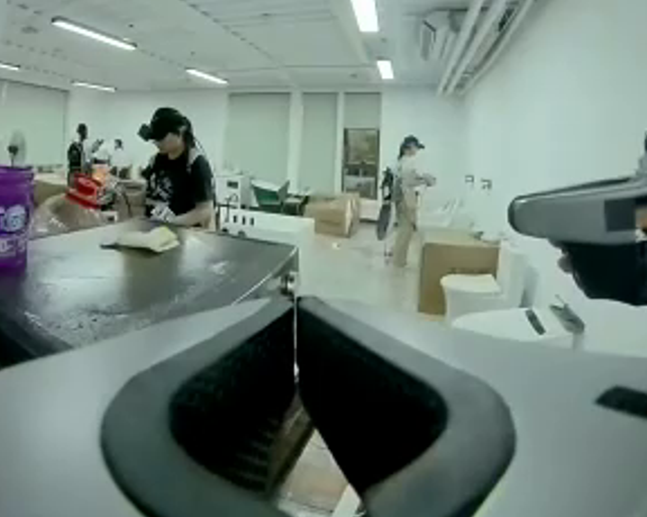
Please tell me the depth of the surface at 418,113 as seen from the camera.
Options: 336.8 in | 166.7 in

166.7 in

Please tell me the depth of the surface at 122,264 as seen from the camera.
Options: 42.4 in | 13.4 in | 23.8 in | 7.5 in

23.8 in

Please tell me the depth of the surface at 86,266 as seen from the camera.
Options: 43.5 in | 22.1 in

22.1 in

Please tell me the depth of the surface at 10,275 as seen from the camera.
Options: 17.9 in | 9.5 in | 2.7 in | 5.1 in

17.9 in

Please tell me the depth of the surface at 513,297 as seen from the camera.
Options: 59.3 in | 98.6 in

98.6 in

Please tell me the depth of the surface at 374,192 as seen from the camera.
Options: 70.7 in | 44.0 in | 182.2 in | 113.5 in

182.2 in

